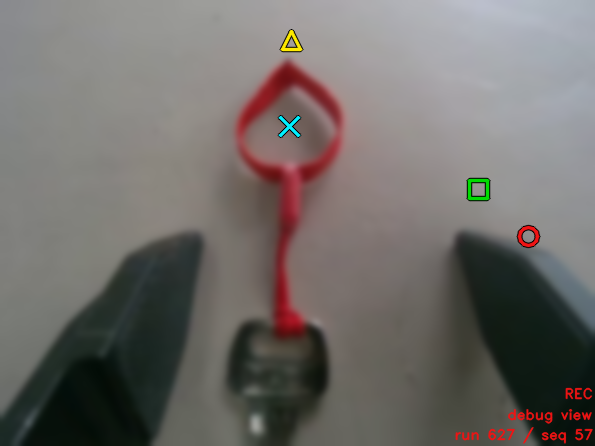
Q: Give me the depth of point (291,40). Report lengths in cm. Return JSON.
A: {"value_cm": 12.9}
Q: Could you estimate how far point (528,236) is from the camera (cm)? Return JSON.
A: {"value_cm": 10.6}
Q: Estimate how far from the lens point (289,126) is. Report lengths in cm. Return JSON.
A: {"value_cm": 11.9}
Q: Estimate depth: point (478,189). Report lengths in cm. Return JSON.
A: {"value_cm": 11.1}
